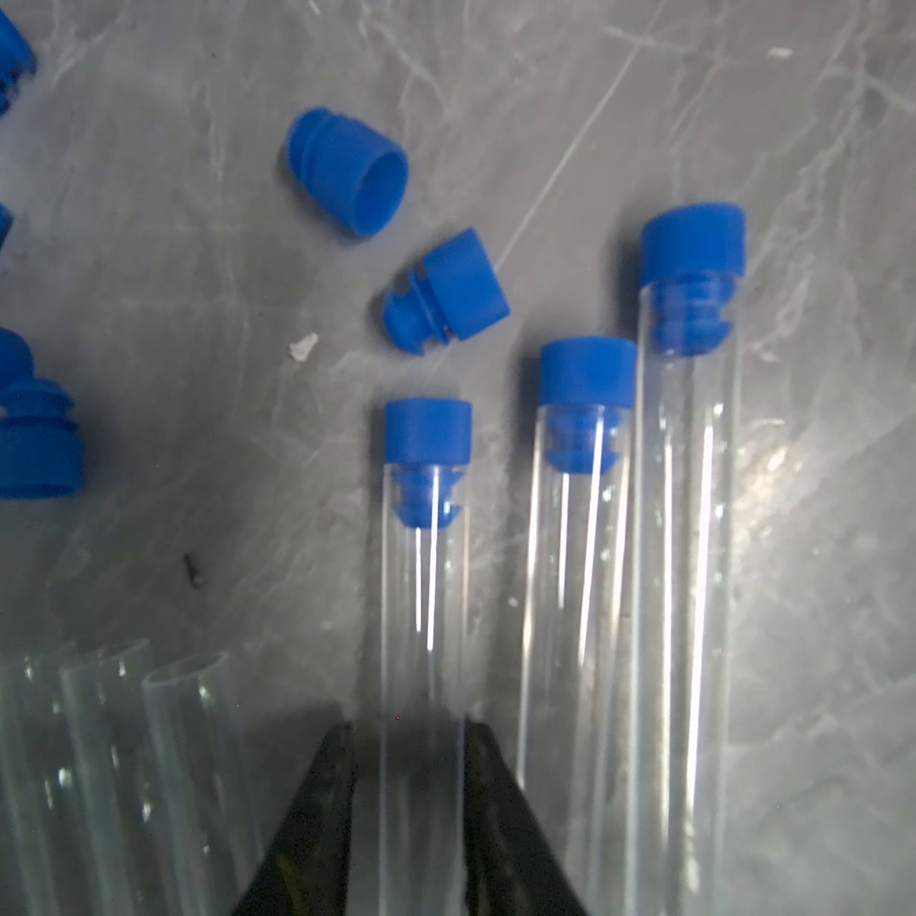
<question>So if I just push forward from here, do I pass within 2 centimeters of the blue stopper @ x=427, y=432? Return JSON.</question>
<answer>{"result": false}</answer>
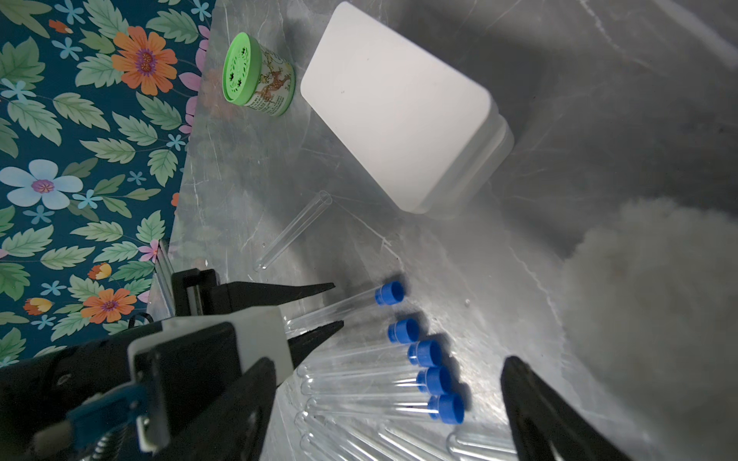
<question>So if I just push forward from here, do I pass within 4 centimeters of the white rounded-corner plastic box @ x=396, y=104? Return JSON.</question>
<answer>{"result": false}</answer>
